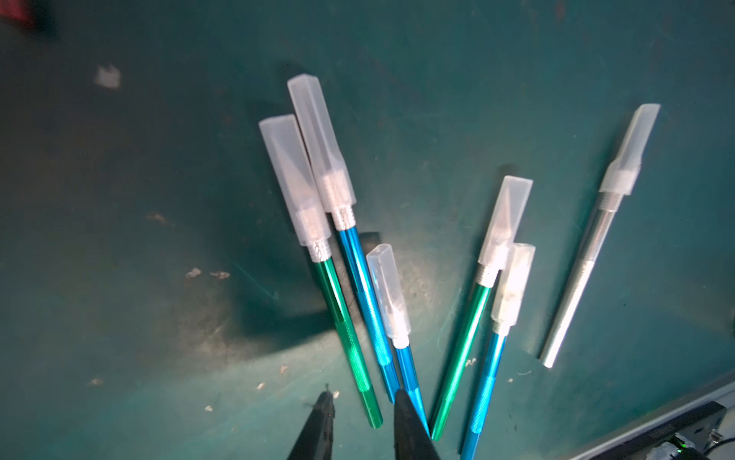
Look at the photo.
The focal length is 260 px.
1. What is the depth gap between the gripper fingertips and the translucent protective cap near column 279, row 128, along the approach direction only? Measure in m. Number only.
0.03
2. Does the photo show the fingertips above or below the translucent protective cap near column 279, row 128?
below
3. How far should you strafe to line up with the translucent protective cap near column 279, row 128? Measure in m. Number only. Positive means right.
-0.03
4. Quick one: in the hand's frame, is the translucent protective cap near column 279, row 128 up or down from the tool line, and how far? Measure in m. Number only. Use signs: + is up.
0.08
